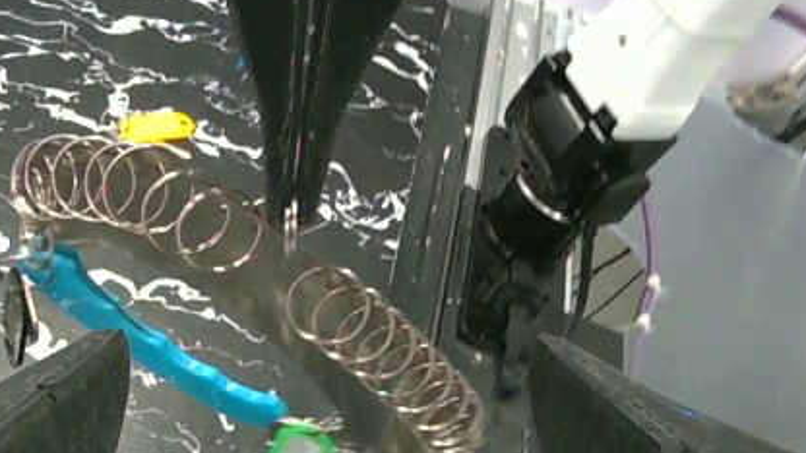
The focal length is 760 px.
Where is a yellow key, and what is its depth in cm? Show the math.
Position in the image: (154, 126)
Edge pixels: (121, 126), (194, 126)
Size in the image = 194 − 121 = 73 px
Real size ≈ 4.8 cm
Depth = focal length × real size ÷ size in the image = 760 × 4.8 ÷ 73 = 50.0 cm
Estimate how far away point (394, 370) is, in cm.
21.4
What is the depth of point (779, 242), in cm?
62.1
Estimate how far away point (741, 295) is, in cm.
57.4
